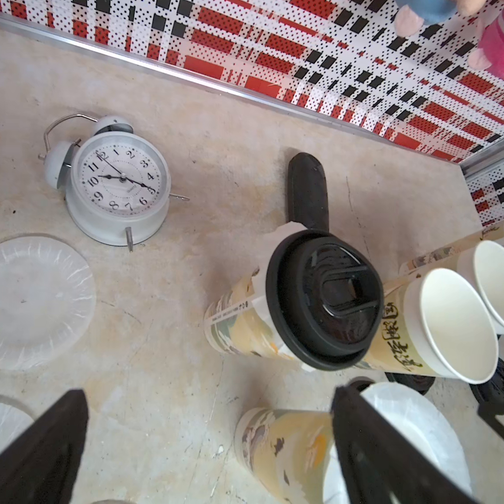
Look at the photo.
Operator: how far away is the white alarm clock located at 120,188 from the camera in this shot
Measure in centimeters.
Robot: 32.2cm
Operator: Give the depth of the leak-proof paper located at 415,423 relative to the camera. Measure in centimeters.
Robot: 19.5cm
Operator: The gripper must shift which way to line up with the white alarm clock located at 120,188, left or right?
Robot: Left
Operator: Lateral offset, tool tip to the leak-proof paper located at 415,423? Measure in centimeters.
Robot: Right 13.4cm
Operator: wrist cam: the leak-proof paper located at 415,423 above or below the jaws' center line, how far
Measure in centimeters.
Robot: Down 10.3cm
